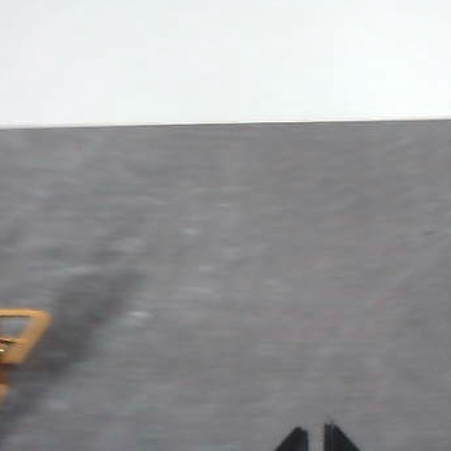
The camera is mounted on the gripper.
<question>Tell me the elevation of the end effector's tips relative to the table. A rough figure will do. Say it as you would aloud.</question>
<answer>Five inches</answer>
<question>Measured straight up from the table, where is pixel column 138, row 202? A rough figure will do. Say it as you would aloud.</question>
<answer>Zero inches</answer>
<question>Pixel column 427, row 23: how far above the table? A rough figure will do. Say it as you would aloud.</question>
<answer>Four inches</answer>
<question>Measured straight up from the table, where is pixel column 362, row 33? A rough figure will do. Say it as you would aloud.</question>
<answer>Four inches</answer>
